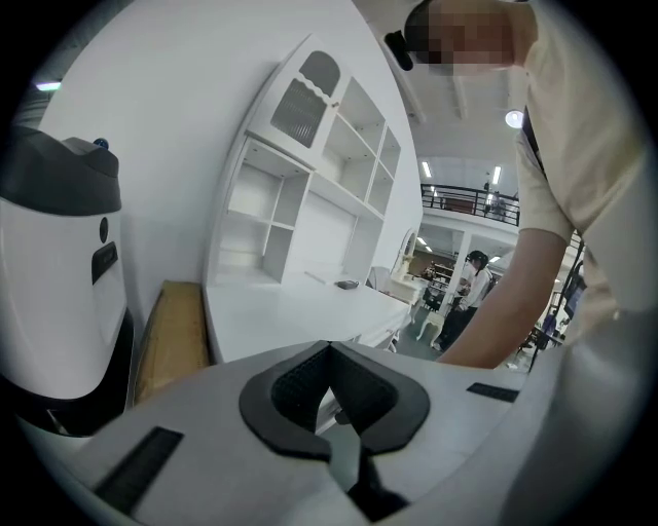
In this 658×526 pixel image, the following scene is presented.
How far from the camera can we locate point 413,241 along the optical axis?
8.311 feet

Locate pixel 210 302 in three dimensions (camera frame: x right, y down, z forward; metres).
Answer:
(-0.328, 0.107, 0.360)

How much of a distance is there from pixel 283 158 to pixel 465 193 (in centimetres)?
553.4

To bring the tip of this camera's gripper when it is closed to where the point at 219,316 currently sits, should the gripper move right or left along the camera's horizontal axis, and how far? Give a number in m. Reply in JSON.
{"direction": "left", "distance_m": 0.276}

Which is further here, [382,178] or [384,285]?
[384,285]

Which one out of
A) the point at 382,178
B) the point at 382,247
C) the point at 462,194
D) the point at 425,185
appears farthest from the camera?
the point at 425,185

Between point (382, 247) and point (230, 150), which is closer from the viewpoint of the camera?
point (230, 150)

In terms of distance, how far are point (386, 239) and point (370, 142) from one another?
1.096 meters

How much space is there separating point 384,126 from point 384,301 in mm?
1135

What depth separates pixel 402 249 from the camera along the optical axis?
219.3 cm

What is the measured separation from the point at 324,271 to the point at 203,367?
0.943 meters

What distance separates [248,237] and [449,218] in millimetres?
5001

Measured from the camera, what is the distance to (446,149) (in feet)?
11.574

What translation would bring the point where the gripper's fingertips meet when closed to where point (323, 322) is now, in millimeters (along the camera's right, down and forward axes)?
(-26, 127, 353)

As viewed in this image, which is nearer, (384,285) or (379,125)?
(379,125)

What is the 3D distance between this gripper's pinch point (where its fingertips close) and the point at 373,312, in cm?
60.7

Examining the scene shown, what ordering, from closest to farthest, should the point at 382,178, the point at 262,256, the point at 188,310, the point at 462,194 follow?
the point at 188,310 → the point at 262,256 → the point at 382,178 → the point at 462,194

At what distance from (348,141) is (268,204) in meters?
0.572

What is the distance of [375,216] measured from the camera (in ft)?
3.394

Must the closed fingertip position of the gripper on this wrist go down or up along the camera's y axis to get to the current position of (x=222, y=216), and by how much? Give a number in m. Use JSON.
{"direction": "up", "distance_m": 0.202}

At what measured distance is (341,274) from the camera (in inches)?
47.78

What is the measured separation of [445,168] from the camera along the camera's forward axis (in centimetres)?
397.5

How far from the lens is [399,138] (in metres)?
1.369

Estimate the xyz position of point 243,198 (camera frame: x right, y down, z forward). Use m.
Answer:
(-0.396, -0.301, 0.628)

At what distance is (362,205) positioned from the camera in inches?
35.67

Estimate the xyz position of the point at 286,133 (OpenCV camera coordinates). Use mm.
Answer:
(-150, -461, 437)

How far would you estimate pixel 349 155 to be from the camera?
0.885 metres
